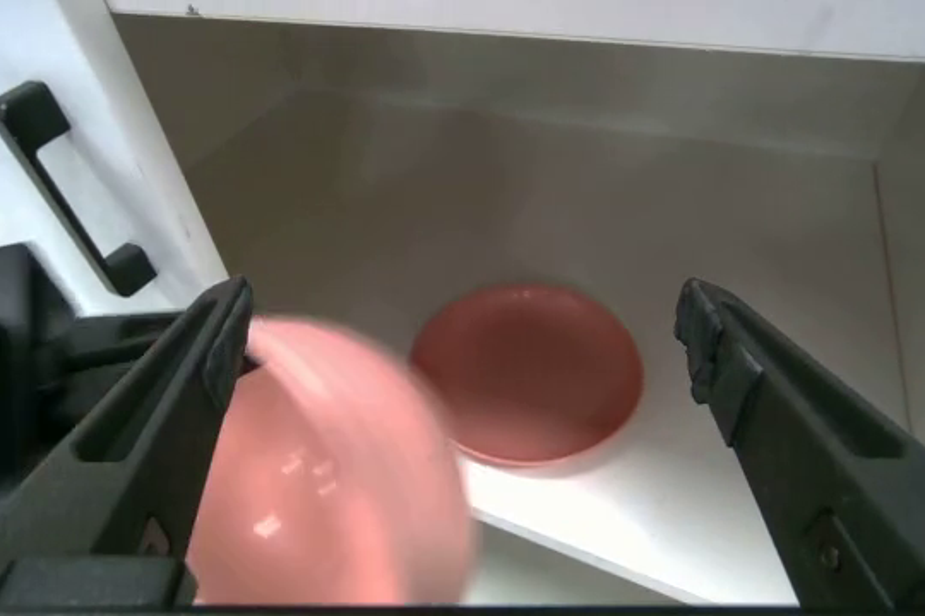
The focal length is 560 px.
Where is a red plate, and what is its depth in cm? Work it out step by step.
Position in the image: (525, 351)
Edge pixels: (453, 414), (617, 319)
Apparent size = √((617 - 453)² + (414 - 319)²) = 190 px
Physical size ≈ 13.6 cm
Distance = focal length × physical size / apparent size = 560 × 13.6 / 190 = 40.1 cm
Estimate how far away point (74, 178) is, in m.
0.253
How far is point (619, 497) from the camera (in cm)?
32.7
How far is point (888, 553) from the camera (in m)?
0.067
